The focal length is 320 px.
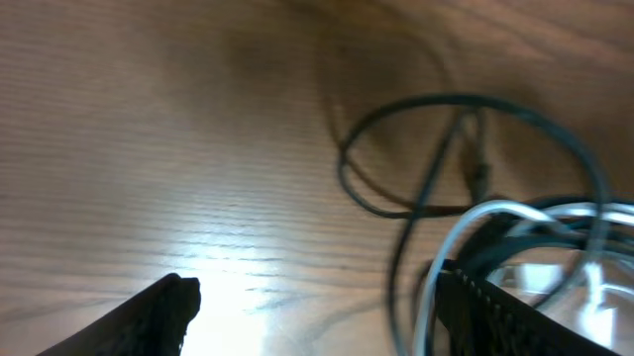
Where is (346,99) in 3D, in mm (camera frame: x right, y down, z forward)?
(17, -50, 203)

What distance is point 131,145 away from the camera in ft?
0.594

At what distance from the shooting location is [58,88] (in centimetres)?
16.9

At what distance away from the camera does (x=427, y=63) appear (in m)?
0.211

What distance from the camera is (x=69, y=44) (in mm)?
167

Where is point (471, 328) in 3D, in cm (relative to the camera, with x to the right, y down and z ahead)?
(3.7, 3.7, 7.7)

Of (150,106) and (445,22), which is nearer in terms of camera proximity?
(150,106)

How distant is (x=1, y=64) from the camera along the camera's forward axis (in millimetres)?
162

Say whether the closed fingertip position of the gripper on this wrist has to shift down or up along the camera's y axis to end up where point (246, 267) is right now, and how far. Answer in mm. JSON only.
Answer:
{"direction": "down", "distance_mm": 24}

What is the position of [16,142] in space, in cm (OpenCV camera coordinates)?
(-16.1, -1.9, 16.9)

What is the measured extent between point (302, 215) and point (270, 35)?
0.365ft

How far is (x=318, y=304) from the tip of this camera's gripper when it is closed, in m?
0.138

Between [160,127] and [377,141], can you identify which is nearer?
[160,127]

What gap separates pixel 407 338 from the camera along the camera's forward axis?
9.58 inches

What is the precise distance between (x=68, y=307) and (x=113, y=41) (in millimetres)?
156

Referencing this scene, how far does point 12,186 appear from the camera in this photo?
0.172 meters

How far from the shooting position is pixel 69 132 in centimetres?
17.3

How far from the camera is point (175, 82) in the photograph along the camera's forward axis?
0.592 ft

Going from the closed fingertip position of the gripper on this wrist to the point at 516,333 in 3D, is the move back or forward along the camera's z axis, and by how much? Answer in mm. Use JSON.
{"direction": "back", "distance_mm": 32}

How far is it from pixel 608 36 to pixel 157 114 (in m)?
0.321

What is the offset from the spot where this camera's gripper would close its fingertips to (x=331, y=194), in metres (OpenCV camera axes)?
(0.009, -0.023, 0.116)

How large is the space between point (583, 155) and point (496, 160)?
0.263ft

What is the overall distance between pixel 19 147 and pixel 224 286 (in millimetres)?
136

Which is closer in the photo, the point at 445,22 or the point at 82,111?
the point at 82,111

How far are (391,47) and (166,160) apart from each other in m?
0.154
